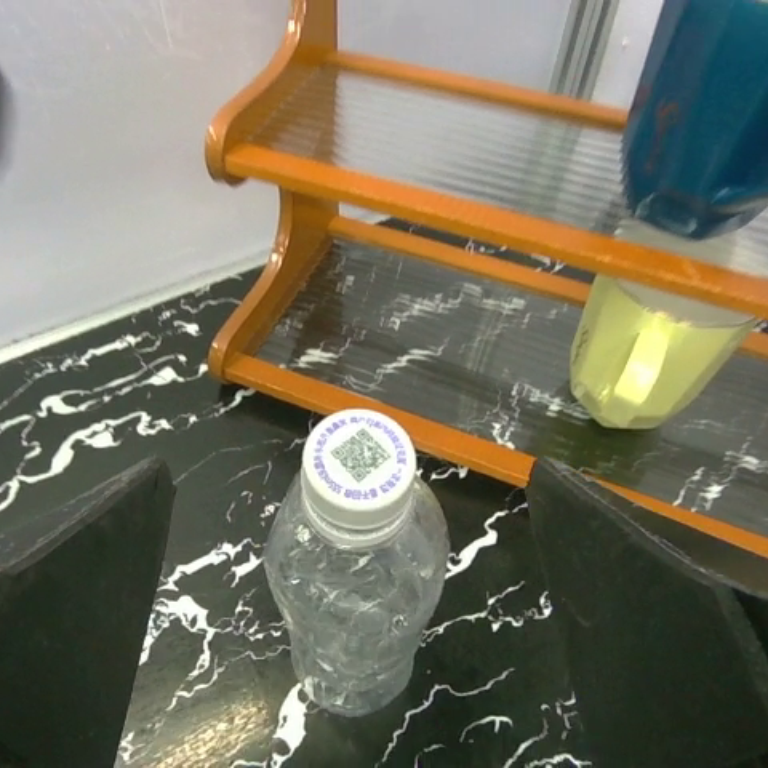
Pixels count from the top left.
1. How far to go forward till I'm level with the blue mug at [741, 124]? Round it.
15 cm
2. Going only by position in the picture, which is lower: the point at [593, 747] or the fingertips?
the point at [593, 747]
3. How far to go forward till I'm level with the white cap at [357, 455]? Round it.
1 cm
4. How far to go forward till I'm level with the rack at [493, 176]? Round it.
22 cm
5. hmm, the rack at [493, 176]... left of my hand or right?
right
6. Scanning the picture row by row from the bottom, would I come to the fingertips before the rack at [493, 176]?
yes
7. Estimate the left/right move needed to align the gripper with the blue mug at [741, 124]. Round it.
right by 15 cm
